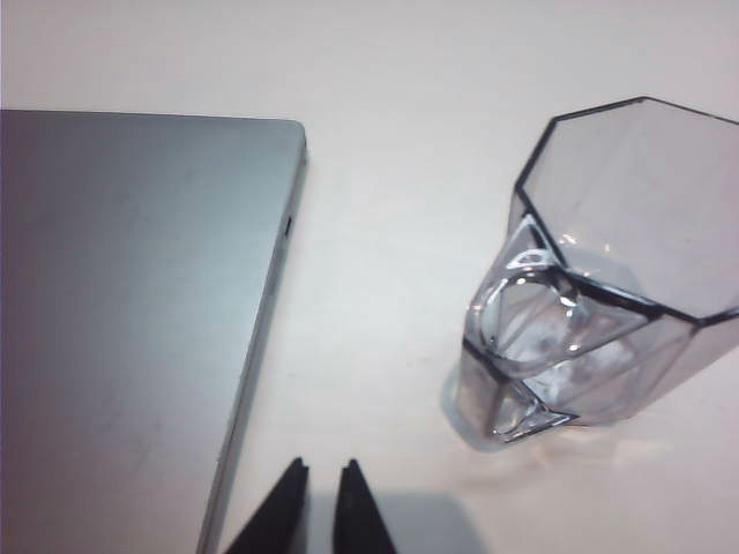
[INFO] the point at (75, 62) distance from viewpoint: 362 mm.
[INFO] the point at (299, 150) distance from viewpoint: 277 mm.
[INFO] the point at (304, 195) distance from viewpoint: 285 mm.
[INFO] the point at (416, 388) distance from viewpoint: 222 mm.
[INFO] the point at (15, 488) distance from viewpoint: 187 mm.
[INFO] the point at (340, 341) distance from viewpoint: 235 mm.
